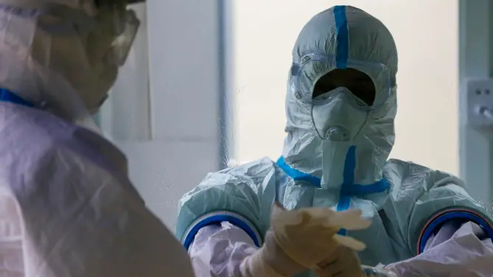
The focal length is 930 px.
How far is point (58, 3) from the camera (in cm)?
126.8
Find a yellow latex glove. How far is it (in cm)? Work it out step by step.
Pixel: (298, 244)
Edge pixels: (244, 275), (359, 210)
Span in pixels = √((359 - 244)² + (275 - 210)²) = 132 px
Physical span ≈ 20.0 cm
Distance from the camera = focal length × physical span / span in pixels = 930 × 20.0 / 132 = 140.9 cm
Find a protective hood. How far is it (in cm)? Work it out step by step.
Pixel: (339, 109)
Edge pixels: (336, 187), (346, 6)
Span in pixels = √((346 - 336)² + (187 - 6)²) = 181 px
Physical span ≈ 34.1 cm
Distance from the camera = focal length × physical span / span in pixels = 930 × 34.1 / 181 = 175.2 cm
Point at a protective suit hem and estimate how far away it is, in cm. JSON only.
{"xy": [457, 216], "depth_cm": 169.4}
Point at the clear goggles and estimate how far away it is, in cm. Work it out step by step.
Pixel: (327, 65)
Edge pixels: (290, 75), (393, 85)
Span in pixels = √((393 - 290)² + (85 - 75)²) = 103 px
Physical span ≈ 19.2 cm
Distance from the camera = focal length × physical span / span in pixels = 930 × 19.2 / 103 = 173.4 cm
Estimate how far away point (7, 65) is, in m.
1.265
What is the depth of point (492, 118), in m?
2.127
